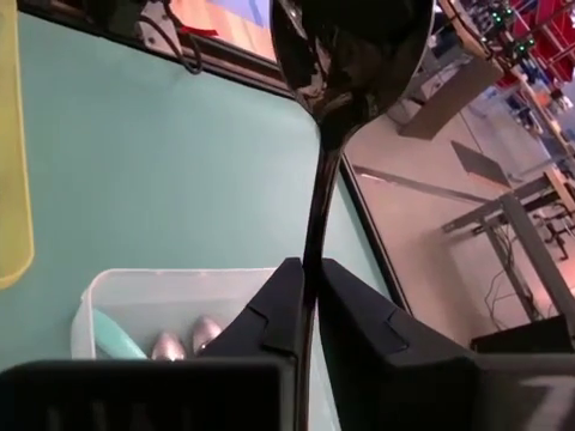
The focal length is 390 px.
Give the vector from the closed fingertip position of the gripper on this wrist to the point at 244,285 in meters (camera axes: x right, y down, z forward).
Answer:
(-0.050, 0.049, 0.264)

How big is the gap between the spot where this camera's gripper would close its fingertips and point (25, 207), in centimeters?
21.8

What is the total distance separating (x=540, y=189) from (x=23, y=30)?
2.99 metres

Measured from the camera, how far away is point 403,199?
9.110 feet

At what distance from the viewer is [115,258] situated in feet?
1.10

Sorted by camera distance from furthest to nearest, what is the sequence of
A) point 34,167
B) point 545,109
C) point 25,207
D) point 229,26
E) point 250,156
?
point 545,109
point 229,26
point 250,156
point 34,167
point 25,207

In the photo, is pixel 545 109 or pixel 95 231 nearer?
pixel 95 231

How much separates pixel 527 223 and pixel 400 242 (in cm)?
80.6

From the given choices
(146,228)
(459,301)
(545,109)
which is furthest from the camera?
(545,109)

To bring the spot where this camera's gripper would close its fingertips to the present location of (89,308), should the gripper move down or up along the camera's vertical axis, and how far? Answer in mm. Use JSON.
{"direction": "down", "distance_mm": 41}

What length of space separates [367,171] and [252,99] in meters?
2.10

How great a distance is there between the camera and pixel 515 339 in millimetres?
2224

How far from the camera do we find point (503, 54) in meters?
3.04

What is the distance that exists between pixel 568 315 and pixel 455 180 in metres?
1.74

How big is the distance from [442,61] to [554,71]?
2.66 metres

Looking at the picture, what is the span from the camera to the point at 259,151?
54.0cm

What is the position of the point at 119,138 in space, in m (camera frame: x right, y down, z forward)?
(-0.173, -0.079, 0.395)

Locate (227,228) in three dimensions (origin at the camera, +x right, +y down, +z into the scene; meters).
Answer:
(-0.068, 0.014, 0.438)

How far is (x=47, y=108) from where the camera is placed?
0.36 metres

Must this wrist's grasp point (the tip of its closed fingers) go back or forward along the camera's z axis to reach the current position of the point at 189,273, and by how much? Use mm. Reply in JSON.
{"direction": "forward", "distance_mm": 195}

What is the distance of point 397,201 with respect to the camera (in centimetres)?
270.1

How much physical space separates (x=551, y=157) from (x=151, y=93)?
5.16 m

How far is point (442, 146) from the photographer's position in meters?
3.82

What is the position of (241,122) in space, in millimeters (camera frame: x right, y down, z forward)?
(-65, -130, 543)

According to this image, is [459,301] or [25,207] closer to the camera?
[25,207]

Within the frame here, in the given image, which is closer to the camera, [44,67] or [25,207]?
[25,207]

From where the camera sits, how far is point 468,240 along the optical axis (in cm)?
319.4
